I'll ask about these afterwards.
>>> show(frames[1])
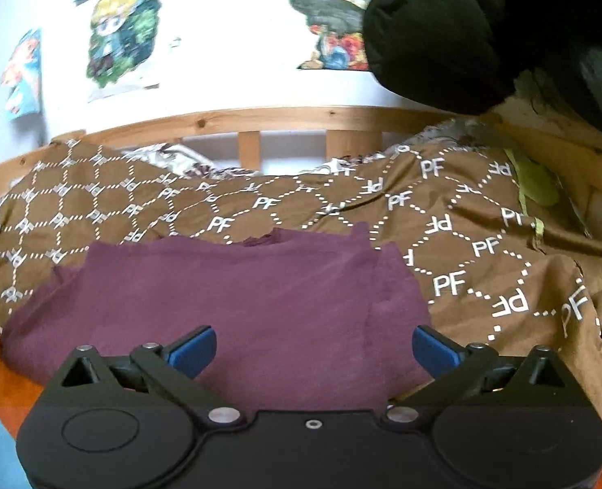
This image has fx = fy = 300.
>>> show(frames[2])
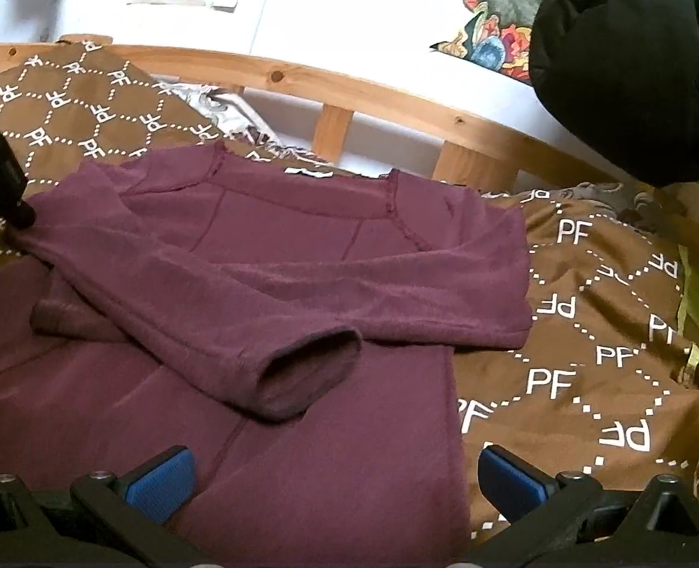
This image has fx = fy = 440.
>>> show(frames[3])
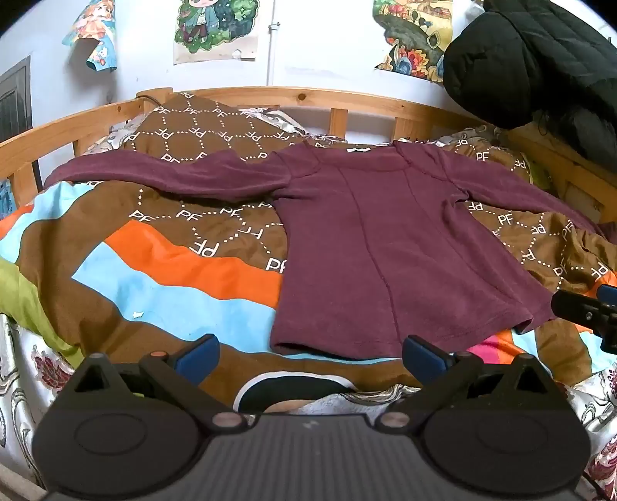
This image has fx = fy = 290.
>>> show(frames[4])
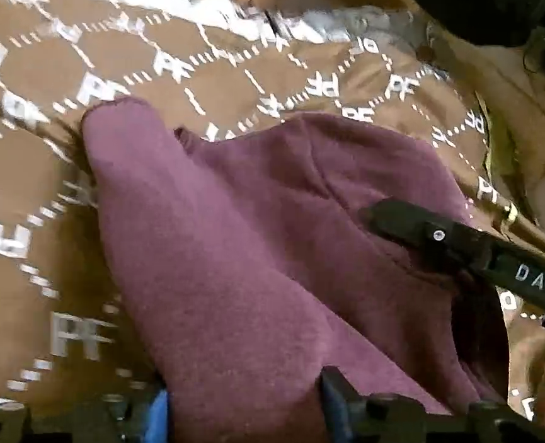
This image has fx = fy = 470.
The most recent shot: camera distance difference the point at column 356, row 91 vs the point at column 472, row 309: 269 millimeters
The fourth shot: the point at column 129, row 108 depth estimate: 292 millimeters
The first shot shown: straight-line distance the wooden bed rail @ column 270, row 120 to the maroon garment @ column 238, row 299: 441 millimeters
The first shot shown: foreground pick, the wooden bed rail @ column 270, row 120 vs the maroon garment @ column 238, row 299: The maroon garment
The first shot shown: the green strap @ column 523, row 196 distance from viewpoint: 311 millimeters
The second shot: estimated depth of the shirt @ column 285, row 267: 343 millimeters
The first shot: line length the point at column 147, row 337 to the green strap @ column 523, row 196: 456 millimeters
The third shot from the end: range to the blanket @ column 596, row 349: 295 millimeters
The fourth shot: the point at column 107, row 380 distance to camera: 206 millimeters
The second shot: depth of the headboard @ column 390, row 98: 606 millimeters
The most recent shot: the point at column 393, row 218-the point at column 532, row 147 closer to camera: The point at column 393, row 218
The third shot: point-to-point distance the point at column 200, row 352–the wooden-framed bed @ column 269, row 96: 744 millimeters
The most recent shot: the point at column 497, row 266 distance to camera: 173 millimeters
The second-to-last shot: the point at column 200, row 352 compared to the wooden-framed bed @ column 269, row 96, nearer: The point at column 200, row 352
